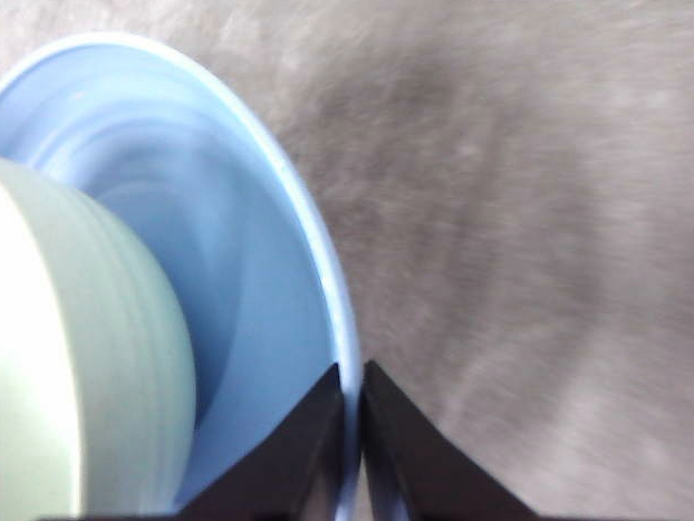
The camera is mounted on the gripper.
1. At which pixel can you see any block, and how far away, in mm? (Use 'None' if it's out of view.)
None
